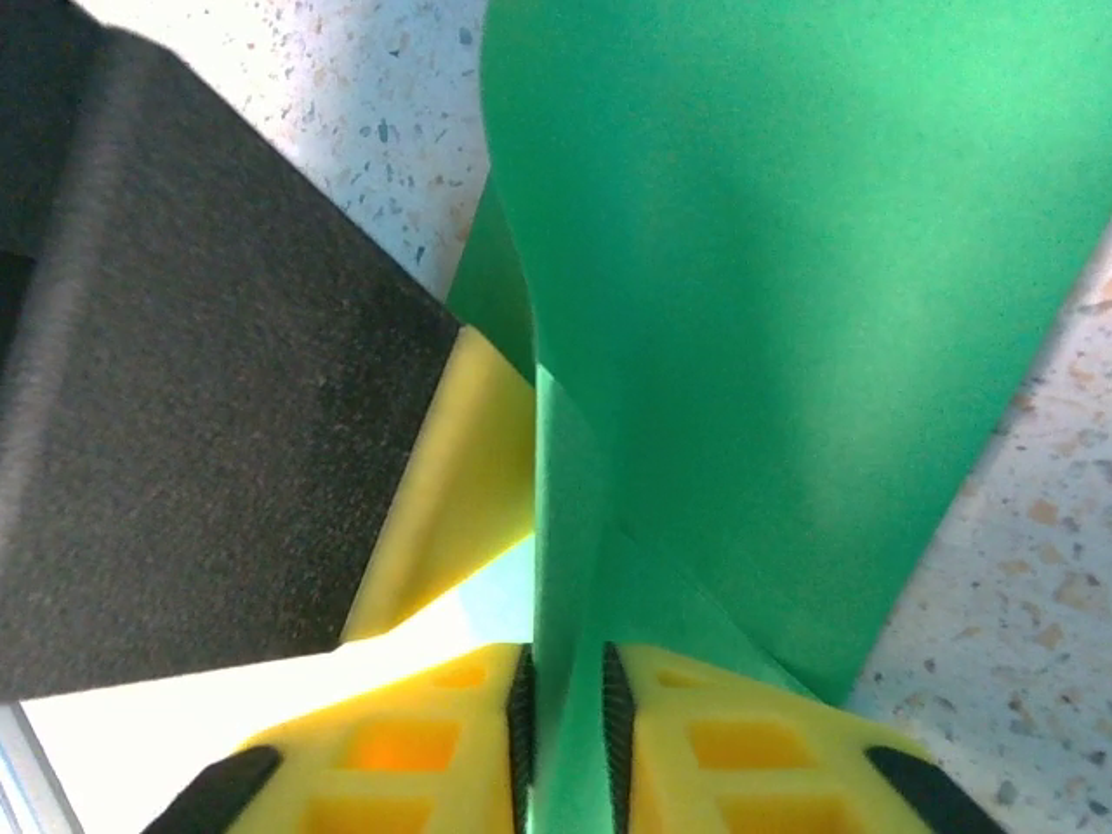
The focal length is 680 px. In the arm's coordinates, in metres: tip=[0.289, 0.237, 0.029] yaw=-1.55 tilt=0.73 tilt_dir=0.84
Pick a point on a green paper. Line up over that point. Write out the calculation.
Green paper: pixel (805, 225)
Going straight down, the gripper lands at: (568, 676)
Gap right in the picture ≈ 0.028 m
Gap up in the picture ≈ 0.061 m
Picture right, in the arm's axes = (cos(yaw), sin(yaw)) = (cos(-1.55), sin(-1.55)) = (0.021, -1.000)
Picture up, in the arm's axes = (-sin(yaw), cos(yaw)) = (1.000, 0.021)
Move = gap right · picture right + gap up · picture up = 0.028 · (0.021, -1.000) + 0.061 · (1.000, 0.021) = (0.062, -0.027) m
New position = tip + move = (0.289, 0.237) + (0.062, -0.027) = (0.351, 0.210) m
Length of the move = √(0.062² + (-0.027)²) = 0.068 m
Lined up to begin with (within 0.02 m)? 0.068 ≥ 0.02, so no
